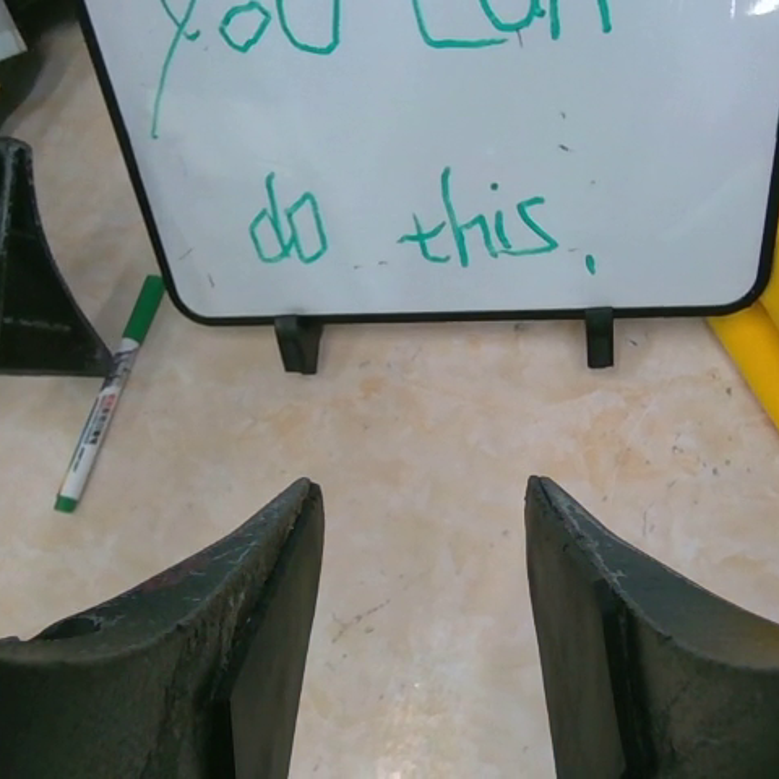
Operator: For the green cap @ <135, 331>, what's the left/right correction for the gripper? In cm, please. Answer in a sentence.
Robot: Laterally, the green cap @ <135, 331> lies away from the gripper tips by 17.3 centimetres left.
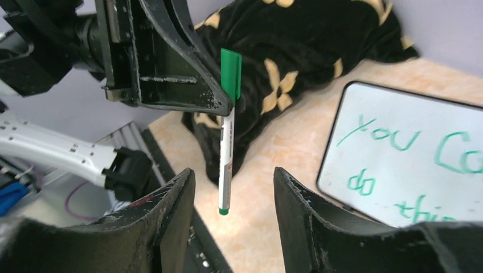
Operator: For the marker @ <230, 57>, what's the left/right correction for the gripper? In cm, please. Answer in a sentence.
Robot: Laterally, the marker @ <230, 57> lies away from the gripper tips by 0.4 centimetres left.
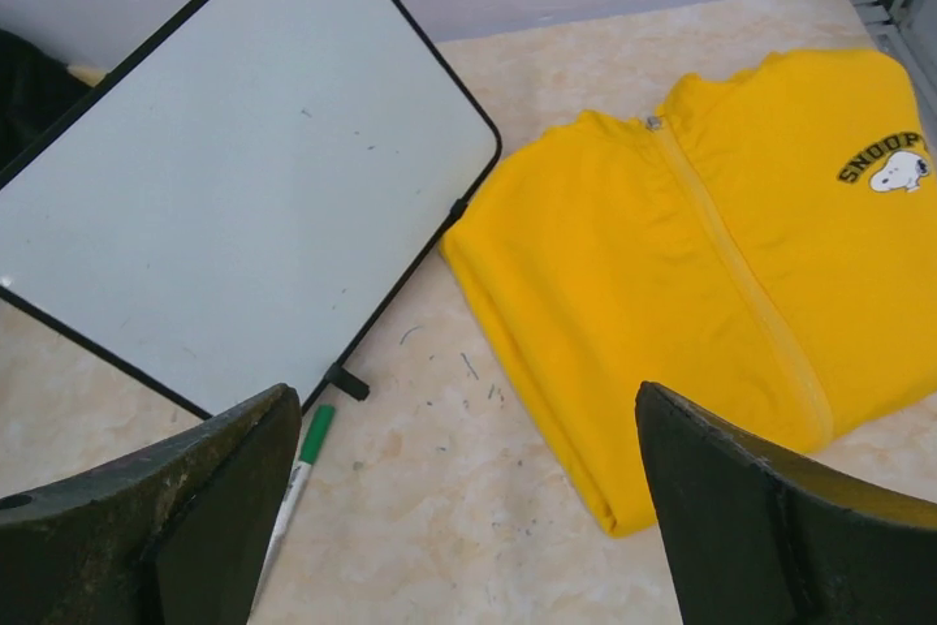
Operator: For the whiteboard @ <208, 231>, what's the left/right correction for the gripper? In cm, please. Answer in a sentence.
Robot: Laterally, the whiteboard @ <208, 231> lies away from the gripper tips by 16.0 centimetres left.
